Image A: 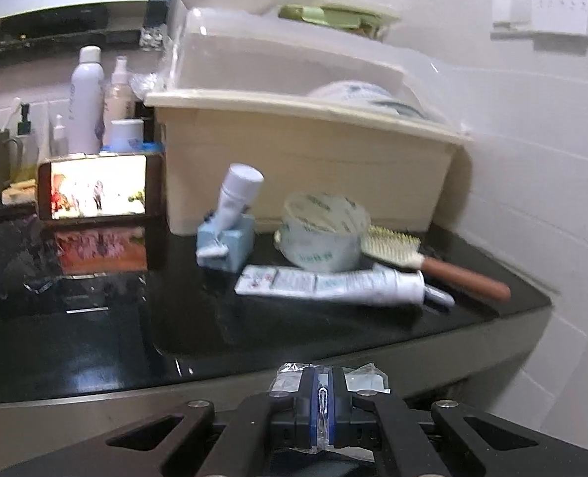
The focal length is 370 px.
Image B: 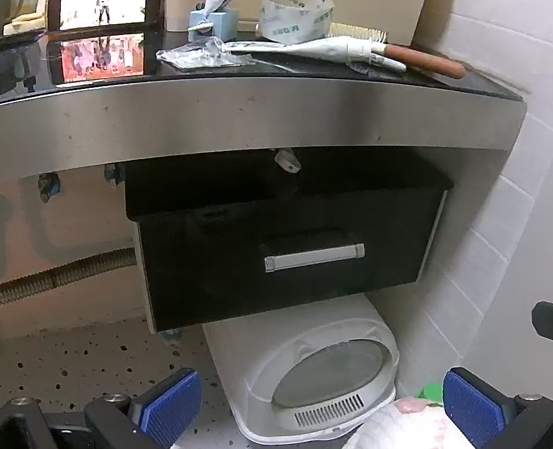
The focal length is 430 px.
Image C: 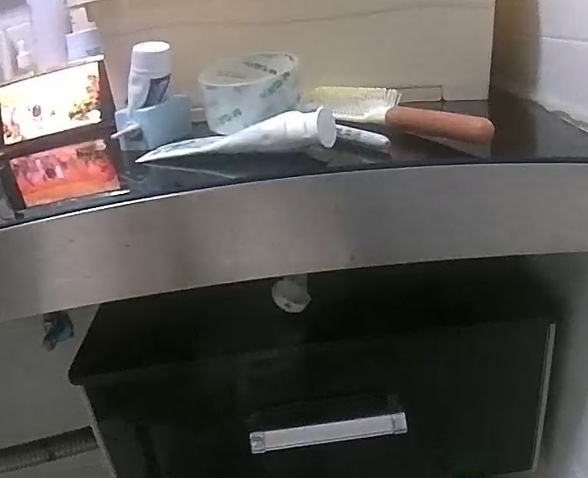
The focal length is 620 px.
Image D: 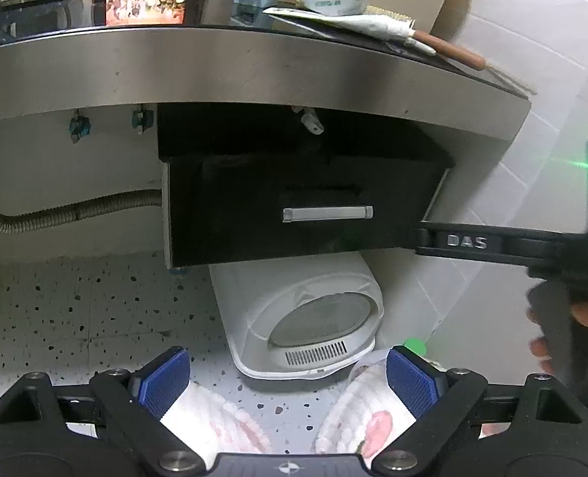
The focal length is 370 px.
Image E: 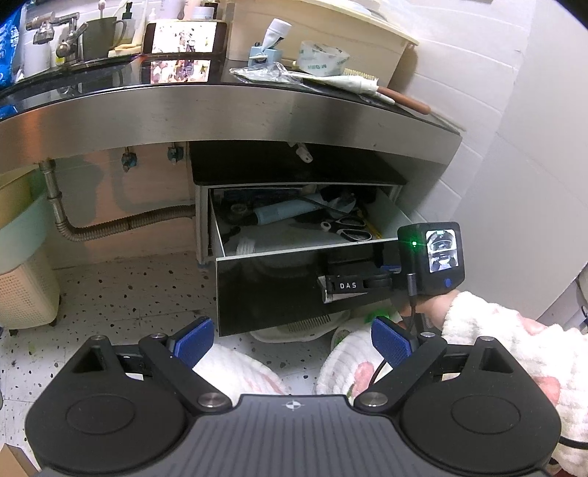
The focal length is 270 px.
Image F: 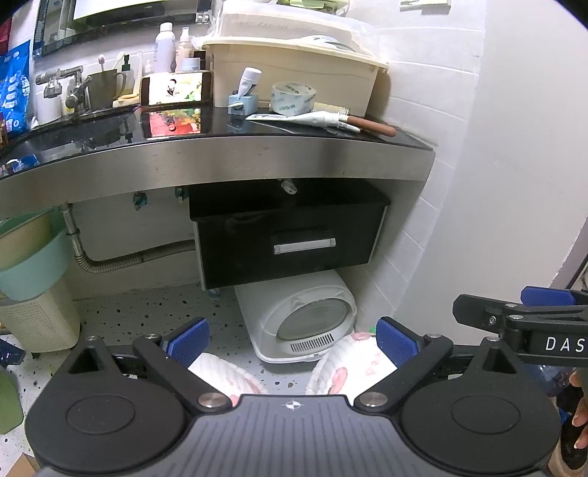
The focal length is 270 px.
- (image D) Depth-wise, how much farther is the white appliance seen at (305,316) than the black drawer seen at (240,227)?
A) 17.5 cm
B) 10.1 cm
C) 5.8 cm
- A)
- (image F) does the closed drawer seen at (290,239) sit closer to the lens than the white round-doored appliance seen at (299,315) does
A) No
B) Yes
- B)
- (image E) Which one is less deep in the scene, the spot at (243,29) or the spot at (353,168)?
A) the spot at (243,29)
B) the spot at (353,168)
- A)
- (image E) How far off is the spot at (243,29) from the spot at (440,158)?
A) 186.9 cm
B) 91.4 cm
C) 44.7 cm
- C)
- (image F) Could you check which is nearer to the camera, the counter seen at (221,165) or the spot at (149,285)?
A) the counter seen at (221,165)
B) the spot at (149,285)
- A)
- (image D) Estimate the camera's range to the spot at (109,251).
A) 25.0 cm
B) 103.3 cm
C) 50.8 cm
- B)
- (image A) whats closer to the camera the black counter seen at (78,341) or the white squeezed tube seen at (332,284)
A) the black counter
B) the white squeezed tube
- A)
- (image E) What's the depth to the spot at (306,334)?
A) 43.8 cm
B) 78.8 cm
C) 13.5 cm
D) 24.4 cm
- B)
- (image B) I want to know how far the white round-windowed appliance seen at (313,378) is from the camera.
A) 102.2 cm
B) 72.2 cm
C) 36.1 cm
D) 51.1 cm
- B)
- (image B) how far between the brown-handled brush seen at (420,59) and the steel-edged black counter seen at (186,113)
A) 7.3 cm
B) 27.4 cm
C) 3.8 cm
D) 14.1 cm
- B)
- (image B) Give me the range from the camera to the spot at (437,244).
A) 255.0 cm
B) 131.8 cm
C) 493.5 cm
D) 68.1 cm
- D)
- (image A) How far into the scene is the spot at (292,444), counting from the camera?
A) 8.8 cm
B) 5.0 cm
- A)
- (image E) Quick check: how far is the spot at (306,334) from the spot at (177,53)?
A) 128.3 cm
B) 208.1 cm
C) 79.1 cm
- C)
